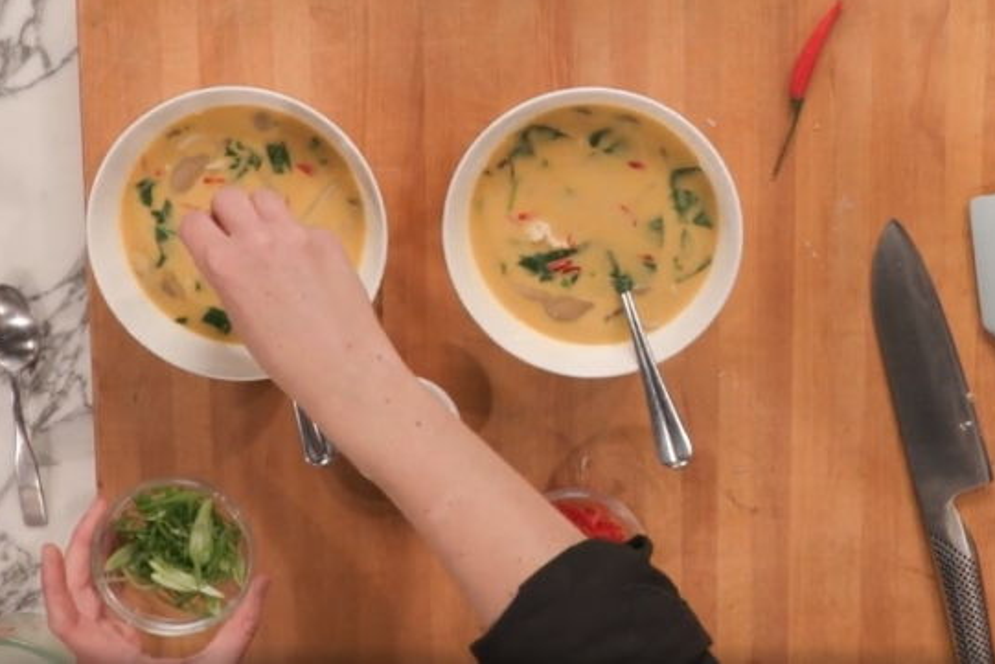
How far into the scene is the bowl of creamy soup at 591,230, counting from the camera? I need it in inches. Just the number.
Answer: 46.7
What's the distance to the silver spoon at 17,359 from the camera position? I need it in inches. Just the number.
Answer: 50.2
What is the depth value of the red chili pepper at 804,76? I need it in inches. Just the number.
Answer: 47.2
